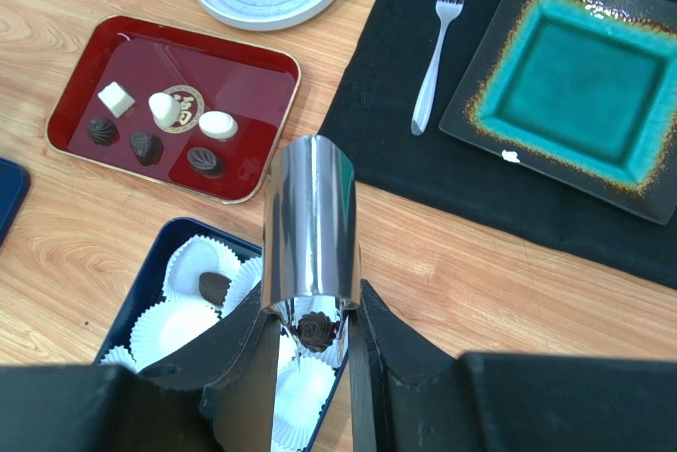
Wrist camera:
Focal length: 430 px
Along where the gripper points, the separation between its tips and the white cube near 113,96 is 12.3 inches.
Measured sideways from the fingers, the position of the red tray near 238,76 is 3.0 inches left.
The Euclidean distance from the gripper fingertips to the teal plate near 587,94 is 15.4 inches.
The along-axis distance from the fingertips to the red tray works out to 13.2 inches.
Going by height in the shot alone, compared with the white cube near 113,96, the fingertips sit lower.
